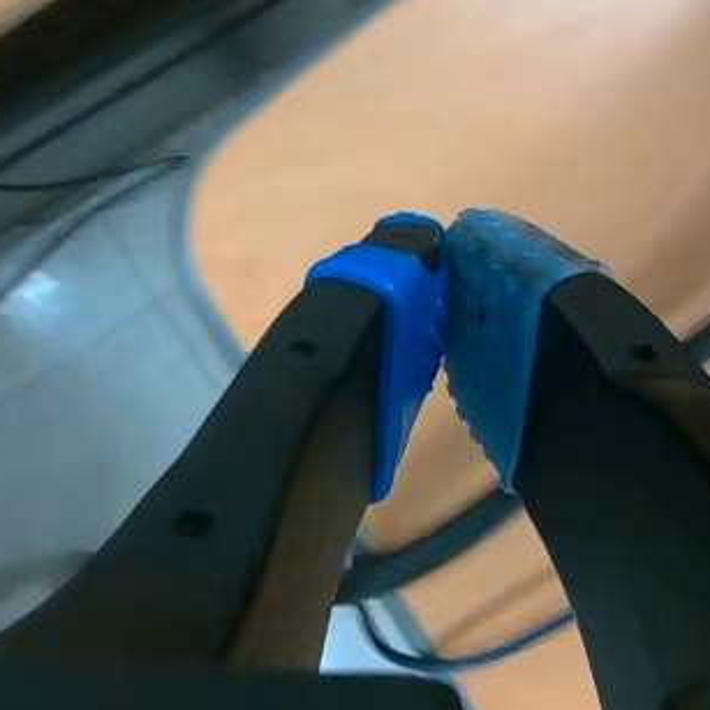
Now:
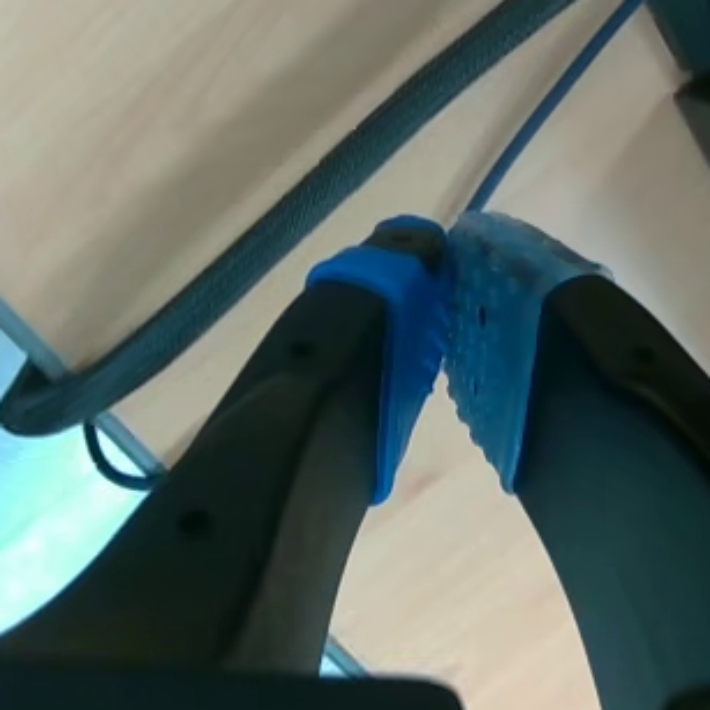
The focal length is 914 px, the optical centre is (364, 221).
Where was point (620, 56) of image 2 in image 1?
out of view
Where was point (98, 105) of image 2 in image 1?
hidden
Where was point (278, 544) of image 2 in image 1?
on the gripper
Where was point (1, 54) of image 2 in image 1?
hidden
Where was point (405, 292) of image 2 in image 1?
on the gripper
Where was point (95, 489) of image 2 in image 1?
hidden
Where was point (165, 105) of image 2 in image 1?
hidden
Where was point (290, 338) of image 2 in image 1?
on the gripper
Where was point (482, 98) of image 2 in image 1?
out of view
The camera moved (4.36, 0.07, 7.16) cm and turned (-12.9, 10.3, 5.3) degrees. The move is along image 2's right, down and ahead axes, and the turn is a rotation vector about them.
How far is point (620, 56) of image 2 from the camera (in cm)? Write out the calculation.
Match in image 1: out of view, so can't triangulate
Depth ≈ 33.0 cm
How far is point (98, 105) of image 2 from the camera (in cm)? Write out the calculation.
Match in image 1: hidden, so can't triangulate
Depth ≈ 29.2 cm
